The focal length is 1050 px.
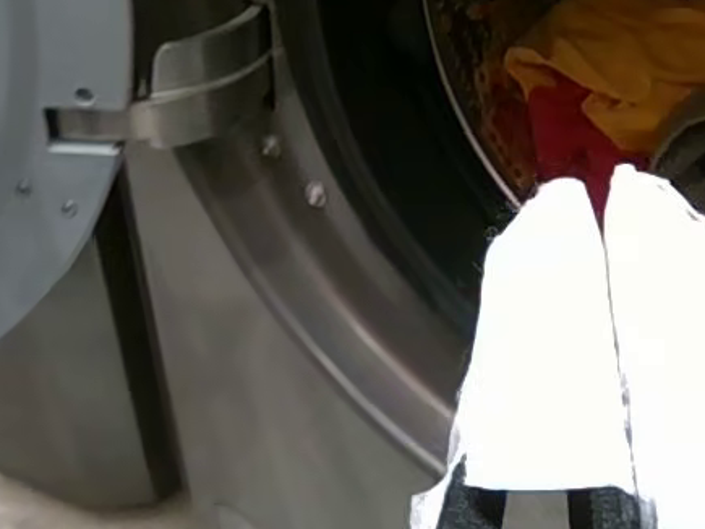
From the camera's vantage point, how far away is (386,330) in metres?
0.599

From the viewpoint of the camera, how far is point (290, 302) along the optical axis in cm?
60.5

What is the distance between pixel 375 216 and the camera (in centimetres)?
57.5

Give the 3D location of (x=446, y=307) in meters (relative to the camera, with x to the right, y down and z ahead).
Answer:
(0.052, 0.023, 0.571)

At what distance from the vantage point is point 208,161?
0.579 metres

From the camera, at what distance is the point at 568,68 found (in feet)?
2.575

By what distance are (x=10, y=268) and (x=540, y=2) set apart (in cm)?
46.3

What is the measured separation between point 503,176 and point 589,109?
0.179 meters

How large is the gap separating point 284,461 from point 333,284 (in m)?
0.149

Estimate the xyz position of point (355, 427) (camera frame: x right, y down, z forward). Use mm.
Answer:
(4, 94, 620)

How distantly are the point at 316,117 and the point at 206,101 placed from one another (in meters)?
0.059

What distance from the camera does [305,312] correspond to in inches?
23.84

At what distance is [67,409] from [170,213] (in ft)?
1.098

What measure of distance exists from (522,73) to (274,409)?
12.41 inches

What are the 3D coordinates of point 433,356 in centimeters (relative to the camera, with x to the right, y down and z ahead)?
(4.7, 5.1, 59.0)

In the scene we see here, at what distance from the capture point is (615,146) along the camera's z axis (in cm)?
76.2

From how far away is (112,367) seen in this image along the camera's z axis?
83.4 cm

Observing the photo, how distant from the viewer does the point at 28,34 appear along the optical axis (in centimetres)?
48.7
